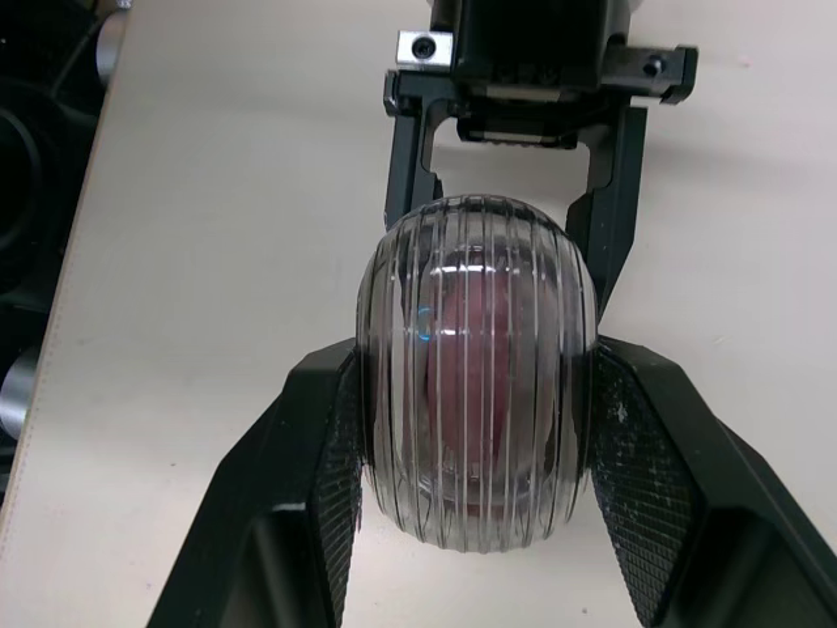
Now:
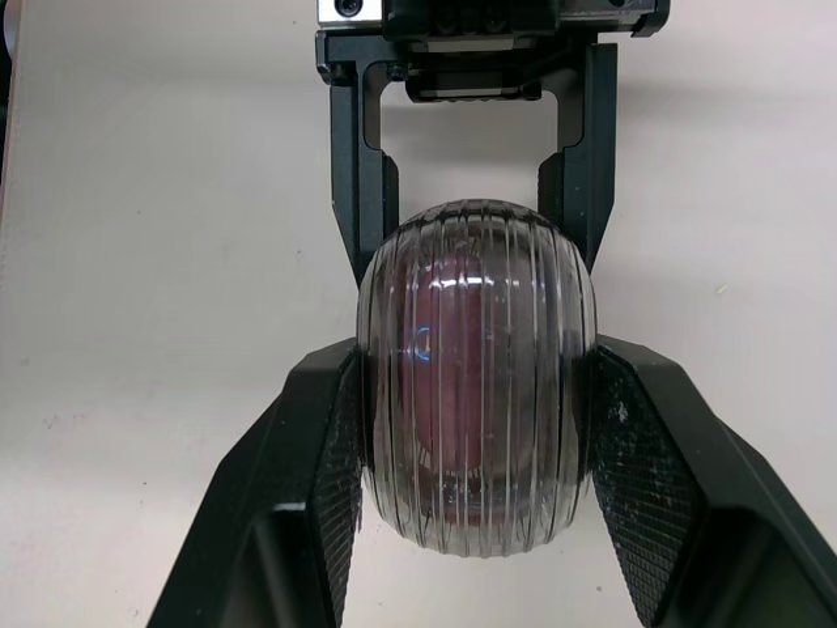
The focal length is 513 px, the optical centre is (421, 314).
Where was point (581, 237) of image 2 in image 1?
[600, 269]
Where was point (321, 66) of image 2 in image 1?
[387, 100]
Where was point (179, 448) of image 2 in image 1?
[211, 438]
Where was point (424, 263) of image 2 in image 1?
moved
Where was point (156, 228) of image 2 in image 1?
[215, 234]
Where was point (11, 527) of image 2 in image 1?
[45, 496]
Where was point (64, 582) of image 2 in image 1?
[87, 555]
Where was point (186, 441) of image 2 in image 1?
[217, 432]
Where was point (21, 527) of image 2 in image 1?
[55, 497]
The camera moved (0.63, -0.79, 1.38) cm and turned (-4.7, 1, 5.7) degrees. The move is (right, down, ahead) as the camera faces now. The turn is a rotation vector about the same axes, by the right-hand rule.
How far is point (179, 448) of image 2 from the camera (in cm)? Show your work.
In image 1: (211, 438)
Lens distortion: small
Without the rotation = (211, 438) rotated by (4.7, -1, -5.7) degrees = (216, 415)
Shift in x = 216 − 179 = 37 px
Pixels from centre = 216 − 421 = -205 px
Depth = (focal length × move right − pixels from centre × move ahead) / shift = (513 × 0.63 − (-205) × 1.38) / 37 = (323.19 − (-282.9)) / 37 = 606.09 / 37 = 16.4 cm
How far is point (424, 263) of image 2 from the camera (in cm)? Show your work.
In image 1: it moved, so can't triangulate
Estimated depth ≈ 8.8 cm
